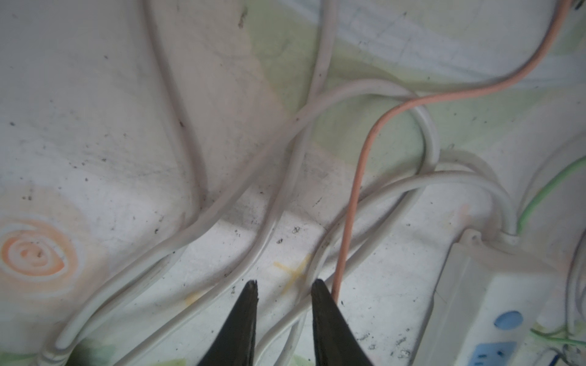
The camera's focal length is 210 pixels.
Which lateral direction should the end effector move to get clear of the round blue switch?
A: left
B: right
A
In this frame, does nudging the white power strip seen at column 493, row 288 right put more distance between it and the gripper?
A: No
B: Yes
B
